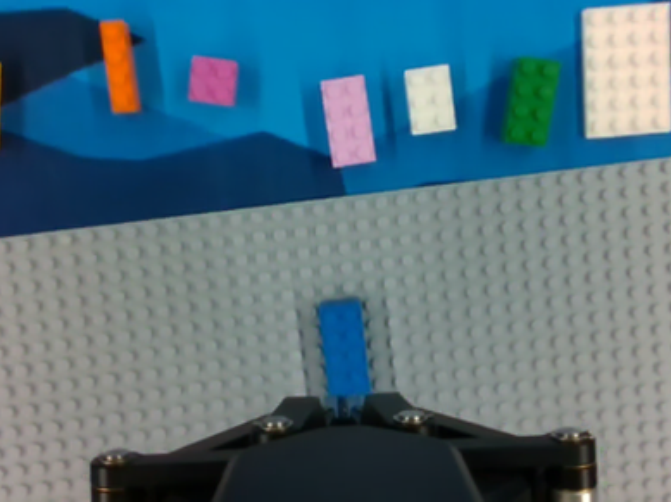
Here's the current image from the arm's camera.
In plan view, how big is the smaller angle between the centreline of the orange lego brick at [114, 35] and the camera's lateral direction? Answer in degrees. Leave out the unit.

85

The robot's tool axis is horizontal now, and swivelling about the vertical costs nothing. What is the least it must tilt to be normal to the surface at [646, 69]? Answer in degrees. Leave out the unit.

89

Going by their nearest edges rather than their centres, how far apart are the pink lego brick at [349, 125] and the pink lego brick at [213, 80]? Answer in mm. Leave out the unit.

32

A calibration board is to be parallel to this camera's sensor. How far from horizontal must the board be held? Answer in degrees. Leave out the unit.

11

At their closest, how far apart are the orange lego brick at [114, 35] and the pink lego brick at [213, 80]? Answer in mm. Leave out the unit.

18

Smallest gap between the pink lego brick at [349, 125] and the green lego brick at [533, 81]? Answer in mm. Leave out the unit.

48

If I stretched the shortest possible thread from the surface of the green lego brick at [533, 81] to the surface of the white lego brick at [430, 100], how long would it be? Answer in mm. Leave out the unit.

19

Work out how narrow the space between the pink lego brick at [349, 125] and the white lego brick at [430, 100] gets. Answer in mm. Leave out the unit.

14

